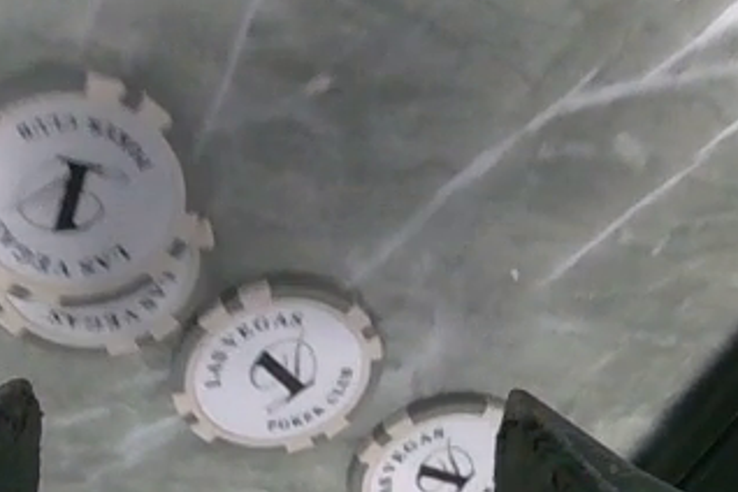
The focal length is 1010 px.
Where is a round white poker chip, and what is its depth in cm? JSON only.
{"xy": [279, 353], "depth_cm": 18.7}
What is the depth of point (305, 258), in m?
0.178
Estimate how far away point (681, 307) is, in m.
0.203
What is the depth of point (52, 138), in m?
0.154
